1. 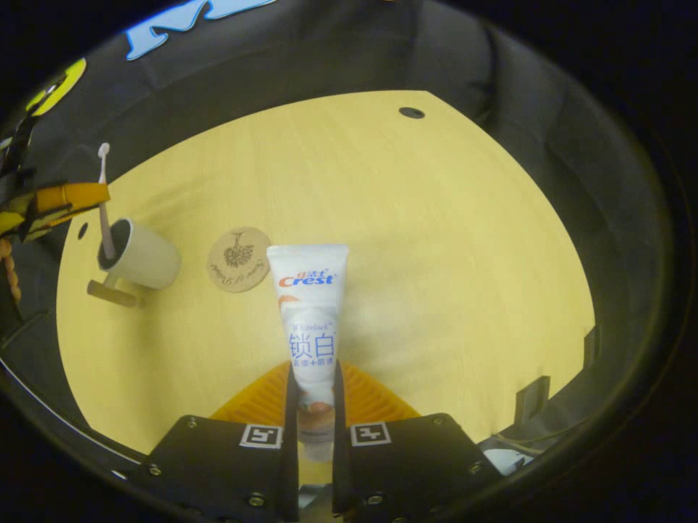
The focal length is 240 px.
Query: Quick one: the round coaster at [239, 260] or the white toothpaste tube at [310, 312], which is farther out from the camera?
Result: round coaster
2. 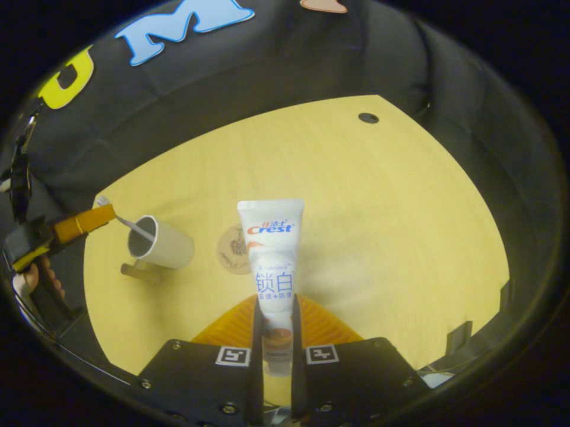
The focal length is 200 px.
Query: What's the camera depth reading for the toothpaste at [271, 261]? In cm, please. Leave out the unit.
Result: 11.3
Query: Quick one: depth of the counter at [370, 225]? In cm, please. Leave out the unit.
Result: 29.2
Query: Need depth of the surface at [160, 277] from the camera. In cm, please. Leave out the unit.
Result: 30.4
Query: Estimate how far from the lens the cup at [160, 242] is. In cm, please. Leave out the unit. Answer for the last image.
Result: 24.3
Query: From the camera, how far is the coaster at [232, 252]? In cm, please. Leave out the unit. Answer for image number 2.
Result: 30.6
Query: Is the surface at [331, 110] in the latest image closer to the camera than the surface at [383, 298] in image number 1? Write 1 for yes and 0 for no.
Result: 0
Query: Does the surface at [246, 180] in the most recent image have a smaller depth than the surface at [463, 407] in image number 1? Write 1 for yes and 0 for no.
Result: 0
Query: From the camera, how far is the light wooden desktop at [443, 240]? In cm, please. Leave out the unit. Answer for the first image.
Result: 28.5
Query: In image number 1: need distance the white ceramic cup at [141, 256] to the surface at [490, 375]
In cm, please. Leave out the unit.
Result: 44.8
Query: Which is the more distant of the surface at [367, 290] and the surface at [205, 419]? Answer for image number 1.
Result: surface at [367, 290]
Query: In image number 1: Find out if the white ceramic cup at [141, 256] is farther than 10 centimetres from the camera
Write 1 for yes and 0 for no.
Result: 1
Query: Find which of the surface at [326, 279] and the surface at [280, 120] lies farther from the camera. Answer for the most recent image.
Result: surface at [280, 120]
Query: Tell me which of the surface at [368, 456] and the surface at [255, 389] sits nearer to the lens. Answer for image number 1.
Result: surface at [368, 456]
